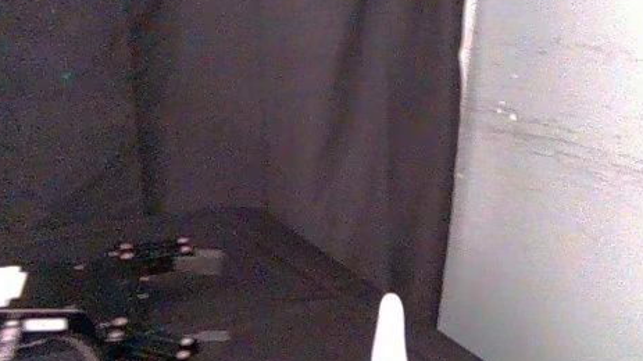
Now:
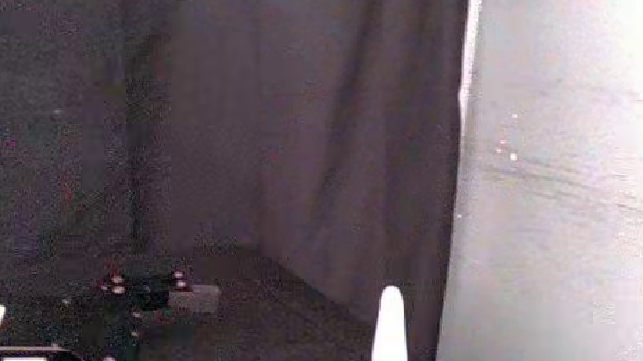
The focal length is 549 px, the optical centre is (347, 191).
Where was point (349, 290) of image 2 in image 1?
[351, 248]
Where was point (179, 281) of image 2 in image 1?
[183, 246]
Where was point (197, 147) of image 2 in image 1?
[203, 113]
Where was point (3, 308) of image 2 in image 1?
[23, 274]
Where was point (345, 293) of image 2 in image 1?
[347, 250]
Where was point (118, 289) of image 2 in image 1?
[126, 255]
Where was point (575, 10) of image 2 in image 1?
out of view
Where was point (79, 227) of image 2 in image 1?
[93, 192]
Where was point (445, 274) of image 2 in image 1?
[447, 232]
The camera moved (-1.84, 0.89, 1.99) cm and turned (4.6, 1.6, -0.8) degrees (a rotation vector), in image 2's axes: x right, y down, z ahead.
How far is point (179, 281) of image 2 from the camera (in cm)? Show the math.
In image 1: (183, 246)
Lens distortion: small
Without the rotation = (183, 246) rotated by (-4.6, -1.6, 0.8) degrees = (163, 289)
Parallax in x = 163 - 179 = -16 px
Pixels from centre = 163 - 347 = -184 px
Depth = (focal length × move right - pixels from centre × move ahead) / parallax = (549 × (-1.84) - (-184) × 1.99) / (-16) = (-1010.16 - (-366.16)) / (-16) = -644 / (-16) = 40.2 cm
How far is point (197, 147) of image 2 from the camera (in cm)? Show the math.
In image 1: (203, 113)
Lens distortion: small
Without the rotation = (203, 113) rotated by (-4.6, -1.6, 0.8) degrees = (189, 155)
Parallax in x = 189 - 197 = -8 px, too small to triangulate
Estimated depth ≈ 79.6 cm
